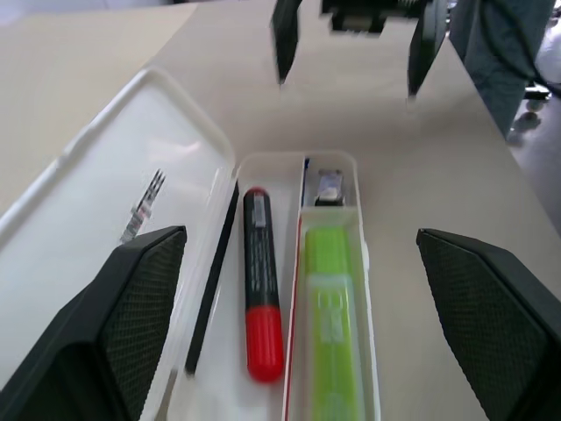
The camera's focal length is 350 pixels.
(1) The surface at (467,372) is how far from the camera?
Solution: The surface at (467,372) sits about 7.7cm away.
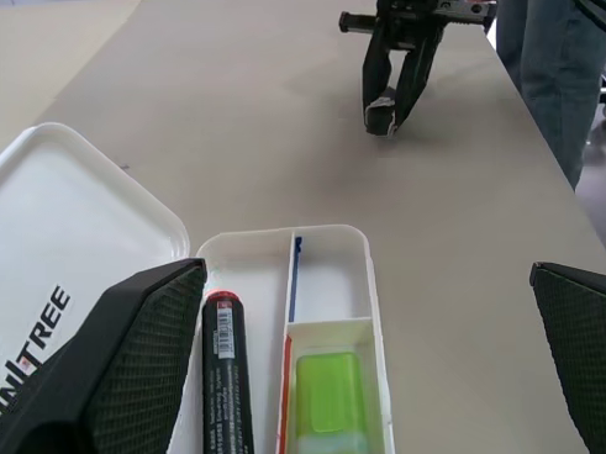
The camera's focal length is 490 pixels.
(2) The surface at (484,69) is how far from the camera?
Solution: The surface at (484,69) sits about 41.6cm away.
